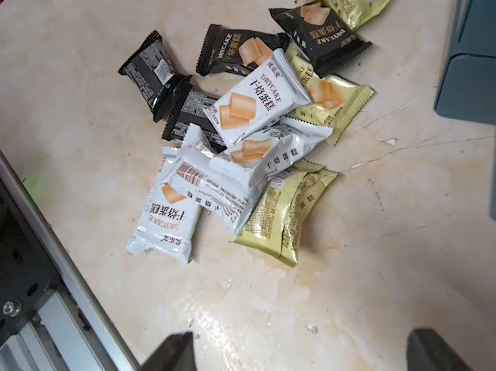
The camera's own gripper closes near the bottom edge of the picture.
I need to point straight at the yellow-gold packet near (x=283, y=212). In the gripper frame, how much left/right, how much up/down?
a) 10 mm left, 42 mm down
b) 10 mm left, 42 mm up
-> a
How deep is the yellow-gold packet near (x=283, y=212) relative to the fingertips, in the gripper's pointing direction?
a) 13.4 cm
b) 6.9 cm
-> a
